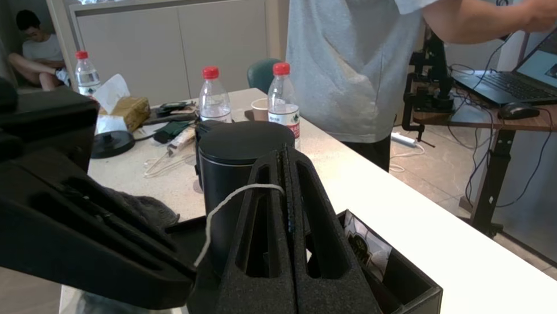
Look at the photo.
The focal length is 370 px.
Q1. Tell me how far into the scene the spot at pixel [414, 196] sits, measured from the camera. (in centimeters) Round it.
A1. The depth is 65cm.

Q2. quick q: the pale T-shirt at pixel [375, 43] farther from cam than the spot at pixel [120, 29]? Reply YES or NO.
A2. NO.

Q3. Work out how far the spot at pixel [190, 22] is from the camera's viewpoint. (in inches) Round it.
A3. 80in or so.

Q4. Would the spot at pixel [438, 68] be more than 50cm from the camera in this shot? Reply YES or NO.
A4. YES.

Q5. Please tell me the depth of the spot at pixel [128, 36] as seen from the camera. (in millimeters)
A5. The camera is 1920mm from the spot at pixel [128, 36].

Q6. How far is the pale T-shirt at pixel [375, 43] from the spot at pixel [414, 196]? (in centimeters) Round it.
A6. Close to 40cm.

